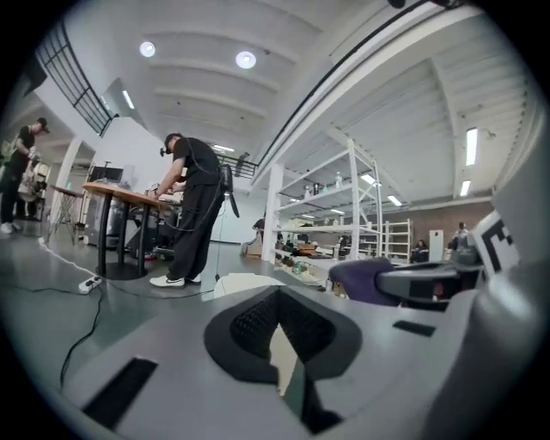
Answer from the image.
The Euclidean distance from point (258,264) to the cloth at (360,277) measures 2.4 m.
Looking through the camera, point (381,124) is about 1.6 m away.
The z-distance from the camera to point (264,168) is 3.8 m.
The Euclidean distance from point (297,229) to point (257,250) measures 1.3 m.
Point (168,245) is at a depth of 2.1 m.
